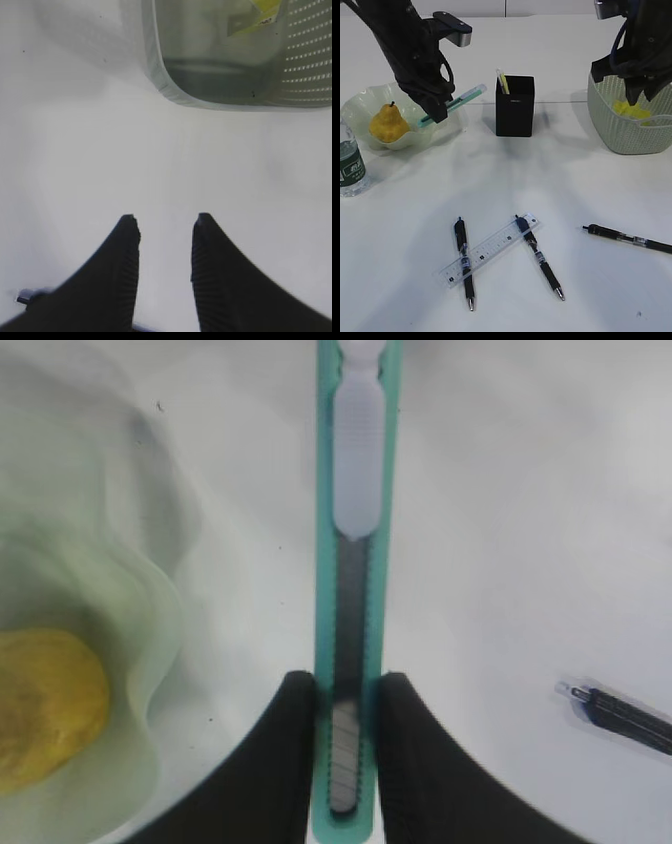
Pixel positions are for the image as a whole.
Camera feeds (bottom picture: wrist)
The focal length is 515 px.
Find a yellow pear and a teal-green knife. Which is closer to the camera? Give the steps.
Yellow pear: at (42, 704), depth: about 20.4 cm
Teal-green knife: at (358, 498), depth: about 9.5 cm
Compare the depths: 9.5 < 20.4
Closer to the camera: teal-green knife
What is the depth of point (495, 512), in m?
0.244
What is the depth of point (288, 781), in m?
0.076
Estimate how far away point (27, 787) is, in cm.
22.4
